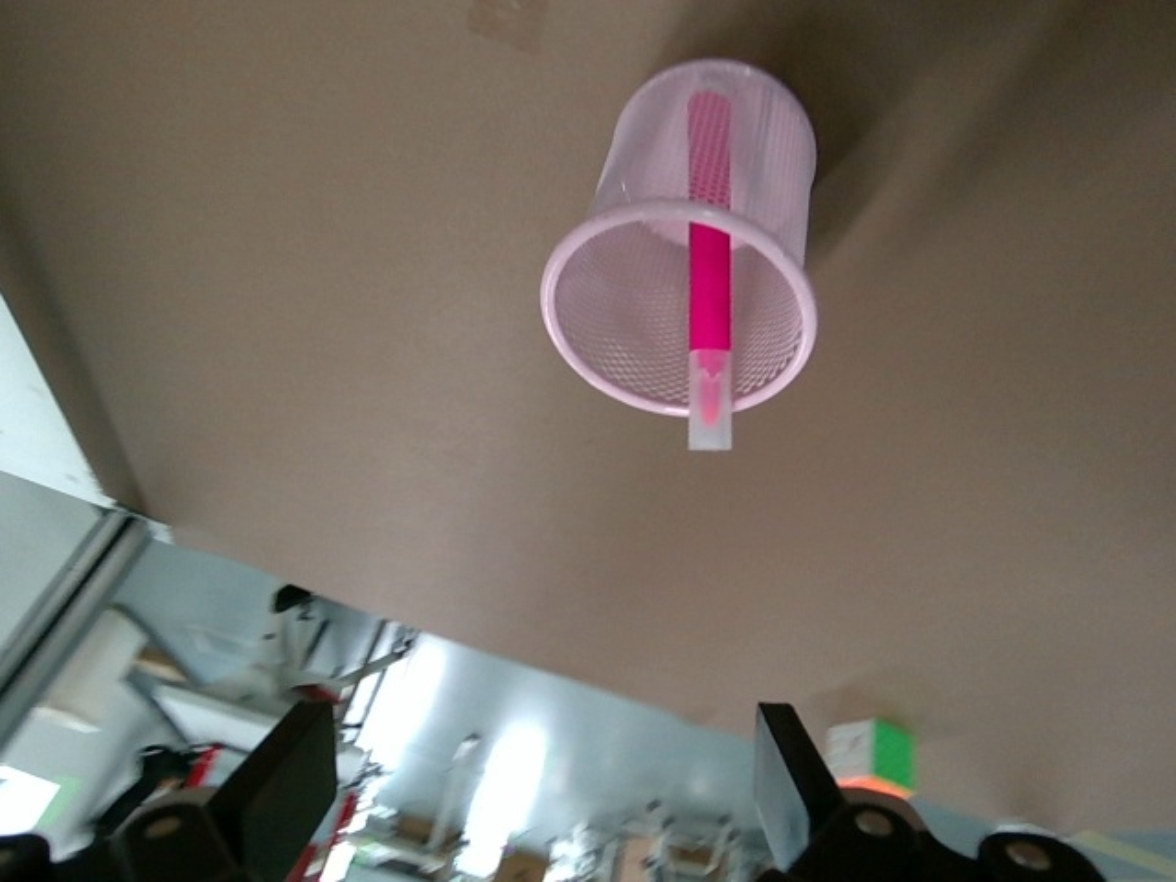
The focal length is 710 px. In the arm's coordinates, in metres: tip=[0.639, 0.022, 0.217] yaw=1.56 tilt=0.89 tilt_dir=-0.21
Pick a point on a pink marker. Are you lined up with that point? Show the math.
Pink marker: pixel (708, 111)
Spot straight below the gripper: (693, 171)
Error right in the image: about 0.006 m
Error up in the image: about 0.045 m
Image right, in the arm's axes = (cos(yaw), sin(yaw)) = (cos(1.56), sin(1.56)) = (0.011, 1.000)
Image up, in the arm's axes = (-sin(yaw), cos(yaw)) = (-1.000, 0.011)
Move = error right * image right + error up * image up = 0.006 * (0.011, 1.000) + 0.045 * (-1.000, 0.011) = (-0.045, 0.006) m
Target = tip + move = (0.639, 0.022) + (-0.045, 0.006) = (0.594, 0.028) m
Length of the move = sqrt((-0.045)^2 + 0.006^2) = 0.045 m
Lined up (within 0.02 m)? 0.045 >= 0.02, so no
